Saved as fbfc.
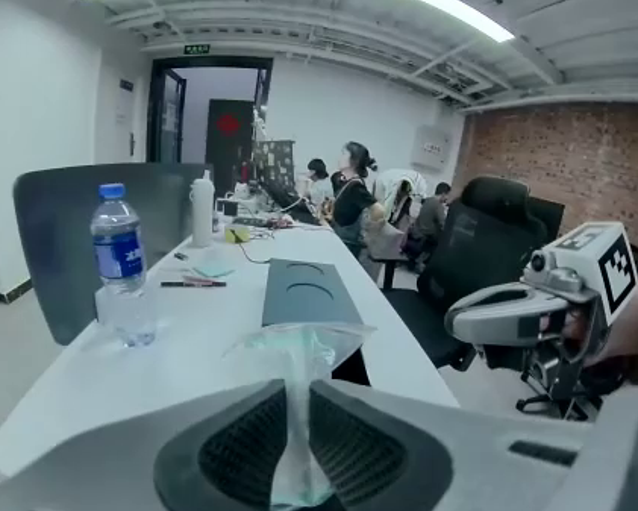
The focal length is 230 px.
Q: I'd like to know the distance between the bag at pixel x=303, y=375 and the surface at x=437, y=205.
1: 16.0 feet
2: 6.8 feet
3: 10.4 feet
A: 3
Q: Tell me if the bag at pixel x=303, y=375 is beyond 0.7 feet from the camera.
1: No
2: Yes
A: 1
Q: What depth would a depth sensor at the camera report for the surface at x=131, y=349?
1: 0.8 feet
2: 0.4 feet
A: 1
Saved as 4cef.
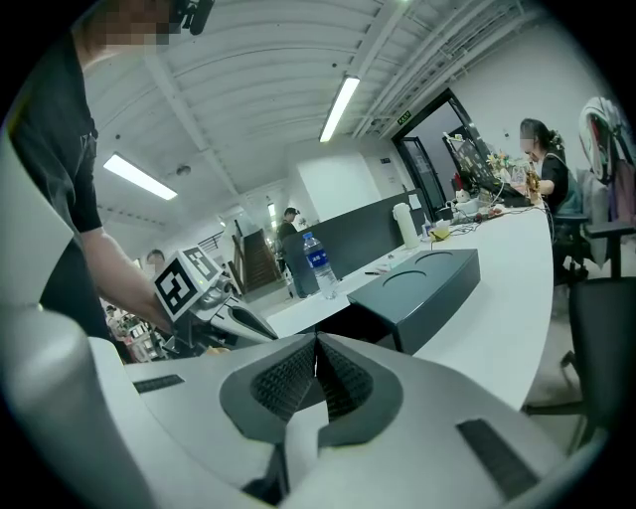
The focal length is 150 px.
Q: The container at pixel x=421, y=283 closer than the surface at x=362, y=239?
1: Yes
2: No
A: 1
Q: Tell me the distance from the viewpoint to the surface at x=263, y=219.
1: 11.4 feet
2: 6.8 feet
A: 1
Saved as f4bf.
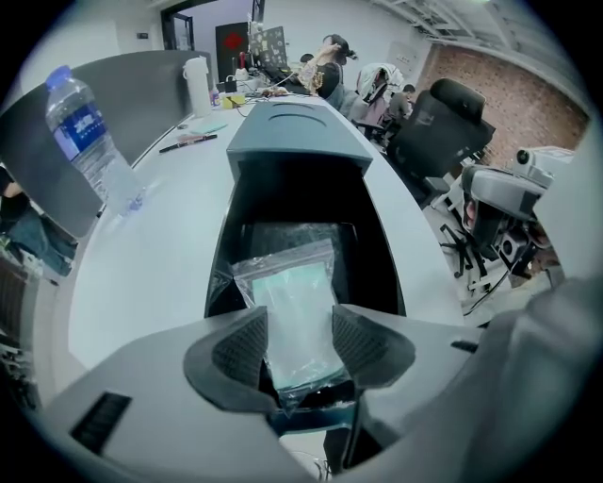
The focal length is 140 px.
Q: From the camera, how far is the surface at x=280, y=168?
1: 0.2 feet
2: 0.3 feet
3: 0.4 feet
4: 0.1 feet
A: 3
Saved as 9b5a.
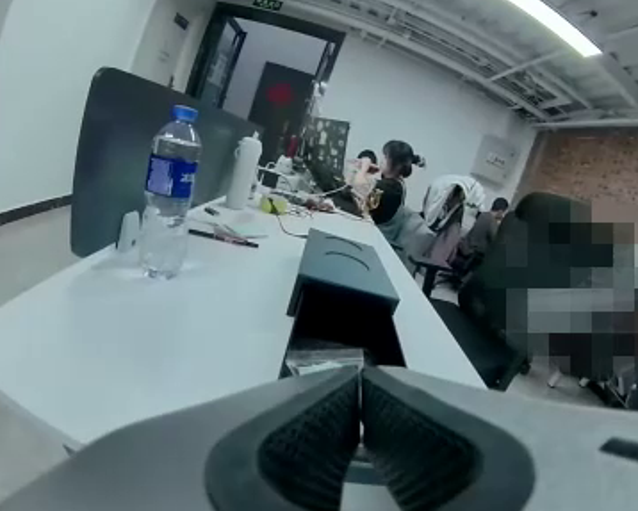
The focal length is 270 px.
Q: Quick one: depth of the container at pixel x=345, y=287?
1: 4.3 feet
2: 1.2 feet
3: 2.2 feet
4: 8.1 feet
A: 2
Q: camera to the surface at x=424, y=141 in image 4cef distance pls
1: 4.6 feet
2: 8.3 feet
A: 2
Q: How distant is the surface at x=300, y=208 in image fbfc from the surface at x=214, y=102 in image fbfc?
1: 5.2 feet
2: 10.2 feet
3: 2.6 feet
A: 2
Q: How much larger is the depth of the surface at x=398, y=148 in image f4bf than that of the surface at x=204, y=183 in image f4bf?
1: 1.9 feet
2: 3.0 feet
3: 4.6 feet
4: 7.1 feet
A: 1
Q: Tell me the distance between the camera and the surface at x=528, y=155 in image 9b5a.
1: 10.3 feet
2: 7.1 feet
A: 1
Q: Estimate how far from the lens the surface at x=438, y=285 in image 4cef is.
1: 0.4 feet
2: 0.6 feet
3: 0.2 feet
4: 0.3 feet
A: 2
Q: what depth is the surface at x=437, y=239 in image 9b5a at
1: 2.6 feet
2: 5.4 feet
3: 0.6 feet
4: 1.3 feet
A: 2
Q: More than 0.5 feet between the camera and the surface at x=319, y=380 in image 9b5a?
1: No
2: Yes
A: 1
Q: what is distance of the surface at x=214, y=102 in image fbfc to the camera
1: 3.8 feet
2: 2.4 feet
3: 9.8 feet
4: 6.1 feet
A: 3
